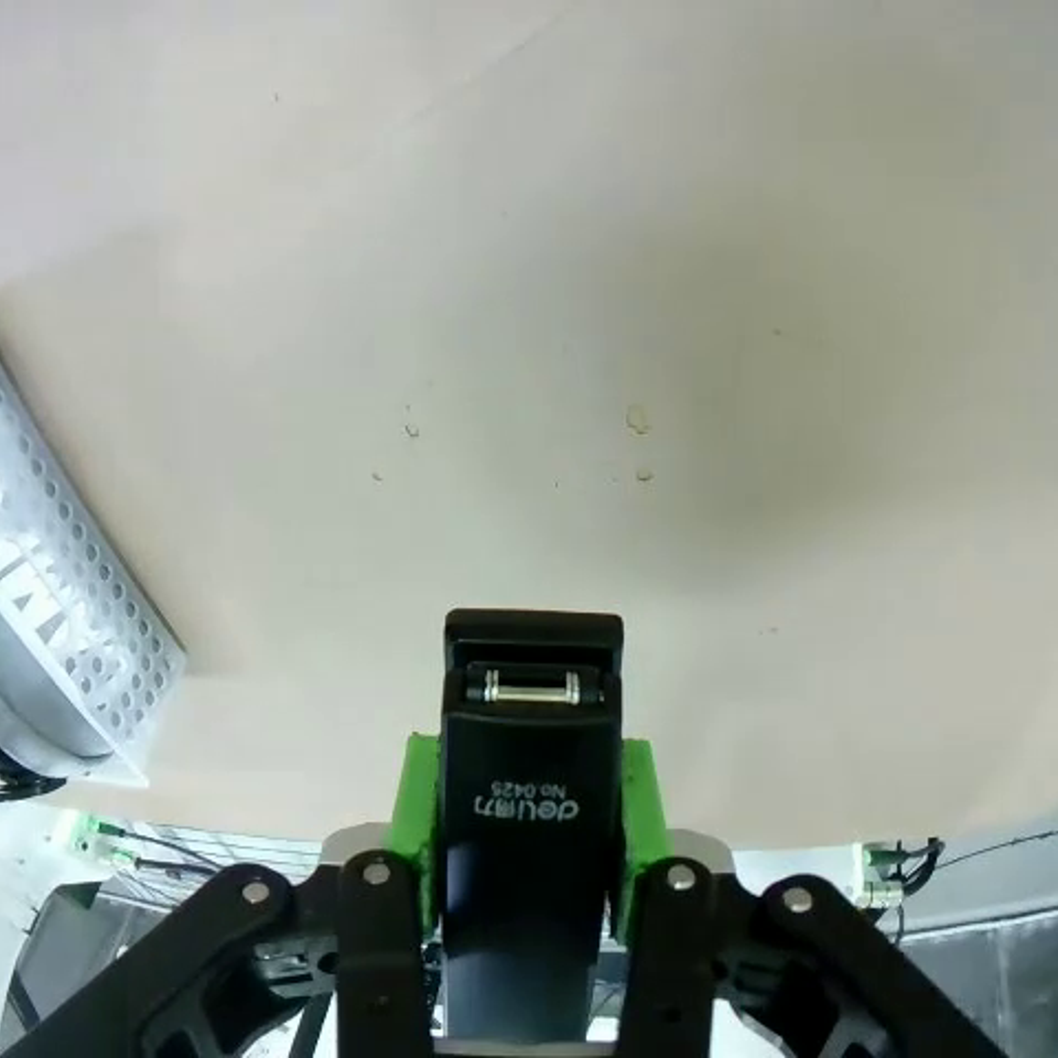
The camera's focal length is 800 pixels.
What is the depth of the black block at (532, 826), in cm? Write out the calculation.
True size ≈ 2.9 cm
Edge pixels: (434, 822), (621, 830)
Size in pixels = √((621 − 434)² + (830 − 822)²) = 187 px
Depth = focal length × true size / size in pixels = 800 × 2.9 / 187 = 12.4 cm
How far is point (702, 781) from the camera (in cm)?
36.6
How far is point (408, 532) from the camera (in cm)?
30.4
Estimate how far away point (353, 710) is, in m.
0.39
